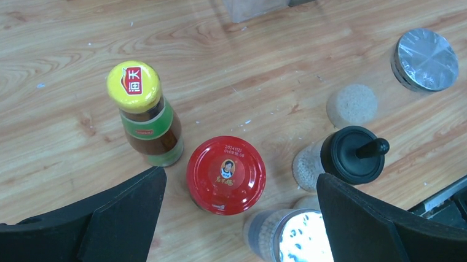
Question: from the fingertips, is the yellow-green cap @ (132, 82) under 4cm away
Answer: Nope.

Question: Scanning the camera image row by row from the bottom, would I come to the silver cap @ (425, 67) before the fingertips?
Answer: Nope.

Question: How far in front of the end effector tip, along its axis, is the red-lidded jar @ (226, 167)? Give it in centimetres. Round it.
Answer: Still 4cm.

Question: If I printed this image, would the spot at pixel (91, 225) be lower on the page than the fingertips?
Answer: Yep.

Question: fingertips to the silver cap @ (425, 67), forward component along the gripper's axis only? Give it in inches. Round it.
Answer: 6in more.

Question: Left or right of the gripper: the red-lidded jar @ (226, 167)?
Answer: My answer: left.

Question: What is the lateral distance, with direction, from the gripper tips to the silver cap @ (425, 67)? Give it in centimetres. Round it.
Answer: Roughly 18cm right.

